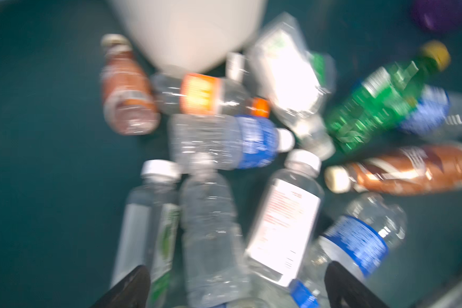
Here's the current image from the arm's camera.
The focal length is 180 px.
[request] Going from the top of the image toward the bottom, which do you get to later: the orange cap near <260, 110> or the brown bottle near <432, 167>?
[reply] The brown bottle.
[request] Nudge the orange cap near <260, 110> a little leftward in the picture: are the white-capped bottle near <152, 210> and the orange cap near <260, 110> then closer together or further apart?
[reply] Closer together.
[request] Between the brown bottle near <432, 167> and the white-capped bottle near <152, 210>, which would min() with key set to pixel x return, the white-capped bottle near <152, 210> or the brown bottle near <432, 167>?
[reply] The white-capped bottle.
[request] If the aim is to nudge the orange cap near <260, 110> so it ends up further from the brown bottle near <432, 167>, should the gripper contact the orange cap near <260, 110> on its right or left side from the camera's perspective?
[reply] Right.
